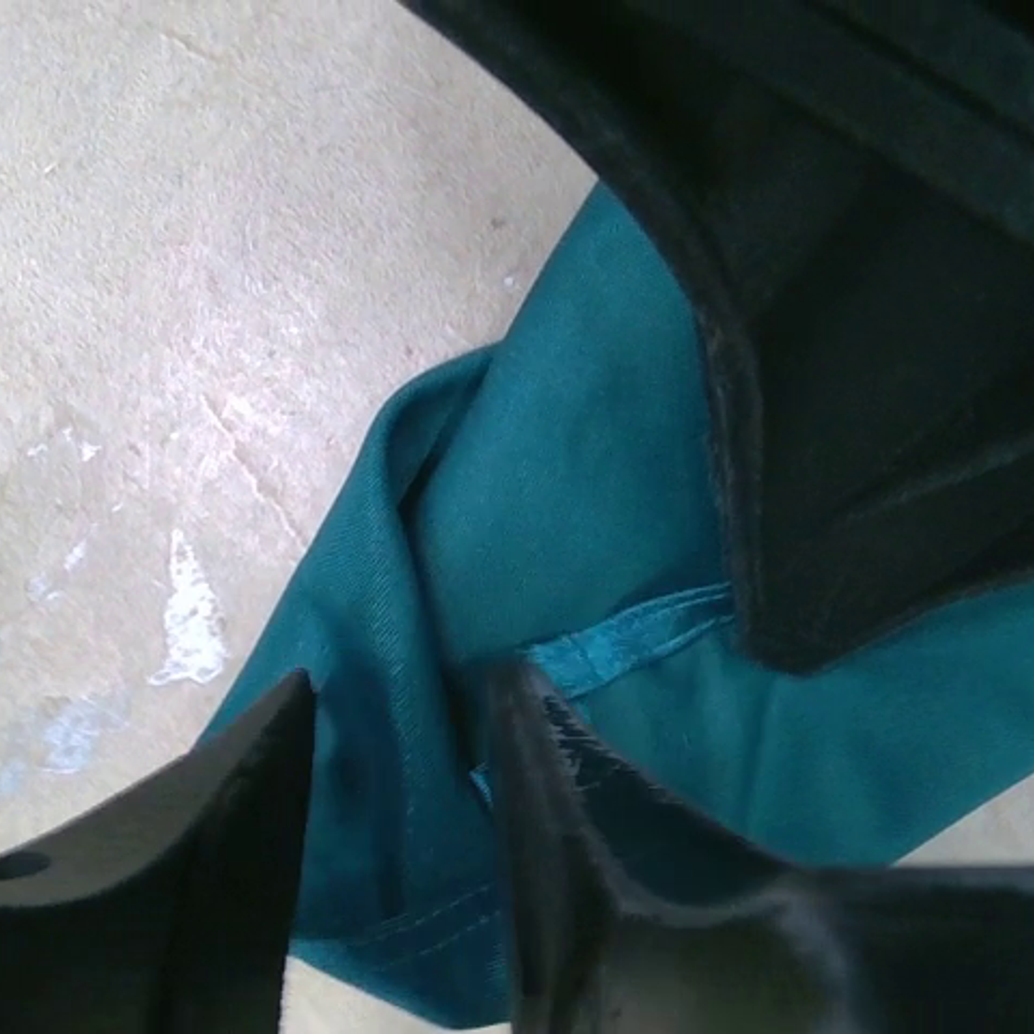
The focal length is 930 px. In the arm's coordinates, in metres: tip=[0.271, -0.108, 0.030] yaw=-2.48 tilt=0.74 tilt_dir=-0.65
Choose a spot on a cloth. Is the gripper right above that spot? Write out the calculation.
Cloth: at (515, 539)
Spot straight below the gripper: (415, 682)
Offset right in the image: about 0.014 m
Offset up in the image: about 0.023 m
Image right, in the arm's axes = (cos(yaw), sin(yaw)) = (cos(-2.48), sin(-2.48)) = (-0.789, -0.614)
Image up, in the arm's axes = (-sin(yaw), cos(yaw)) = (0.614, -0.789)
Move = offset right * image right + offset up * image up = 0.014 * (-0.789, -0.614) + 0.023 * (0.614, -0.789) = (0.003, -0.027) m
Target = tip + move = (0.271, -0.108) + (0.003, -0.027) = (0.274, -0.135) m
Length of the move = sqrt(0.003^2 + (-0.027)^2) = 0.027 m
Lined up (within 0.02 m)? 0.027 >= 0.02, so no
